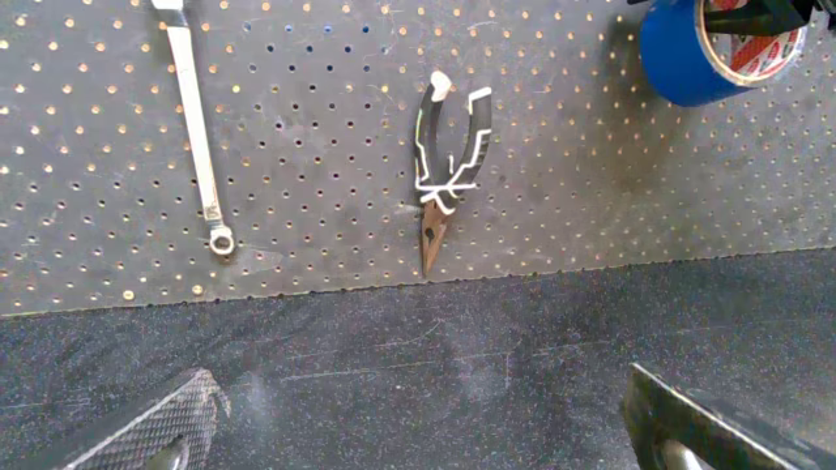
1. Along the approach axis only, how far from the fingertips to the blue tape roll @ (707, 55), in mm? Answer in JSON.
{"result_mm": 243}
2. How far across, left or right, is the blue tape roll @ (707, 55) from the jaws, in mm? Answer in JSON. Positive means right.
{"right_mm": 181}
